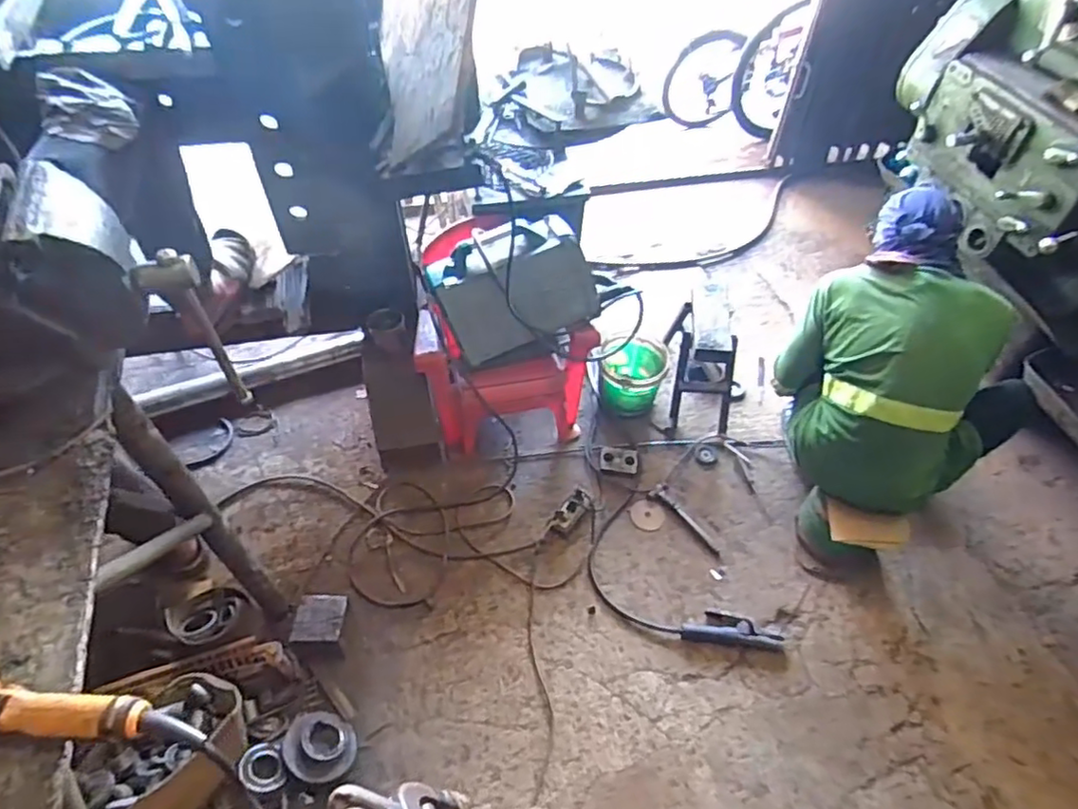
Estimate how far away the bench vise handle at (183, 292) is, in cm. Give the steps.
Edge pixels: (132, 268), (254, 404)
Real size ≈ 22.0 cm
Size in pixels = √((254 − 132)² + (404 − 268)²) = 183 px
Focal length ≈ 640 px
Depth = focal length × real size ÷ size in pixels = 640 × 22.0 ÷ 183 = 76.9 cm
